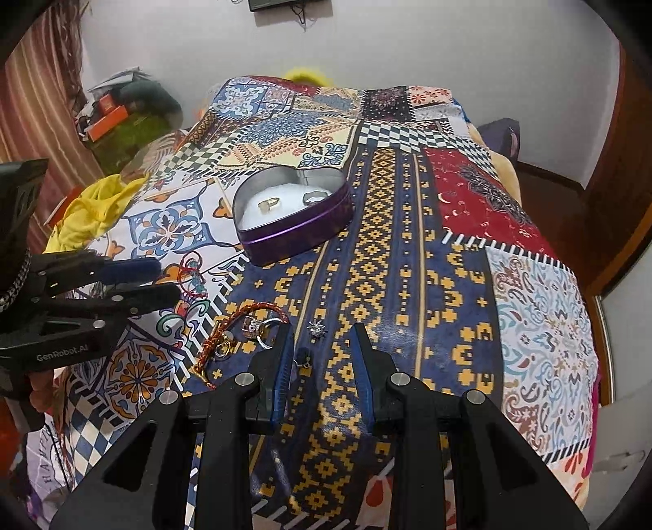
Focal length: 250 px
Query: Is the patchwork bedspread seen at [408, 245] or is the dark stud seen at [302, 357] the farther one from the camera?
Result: the patchwork bedspread
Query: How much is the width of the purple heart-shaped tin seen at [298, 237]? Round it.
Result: 9 cm
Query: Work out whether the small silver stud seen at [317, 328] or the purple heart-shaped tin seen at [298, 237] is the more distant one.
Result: the purple heart-shaped tin
